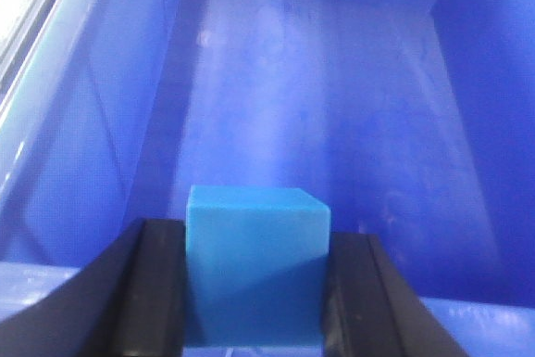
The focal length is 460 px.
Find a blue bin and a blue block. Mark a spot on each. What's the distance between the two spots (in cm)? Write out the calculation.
Blue bin: at (380, 86), depth ≈ 47.2 cm
Blue block: at (257, 241), depth ≈ 10.0 cm
Offset in the image plane ≈ 16.6 cm
Depth offset = 47.2 - 10.0 = 37.2 cm
Straight-line distance = √(offset in the image plane² + depth offset²) = √(16.6² + 37.2²) = 40.7 cm
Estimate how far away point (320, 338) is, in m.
0.105
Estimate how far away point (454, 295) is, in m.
0.347
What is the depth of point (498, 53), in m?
0.412
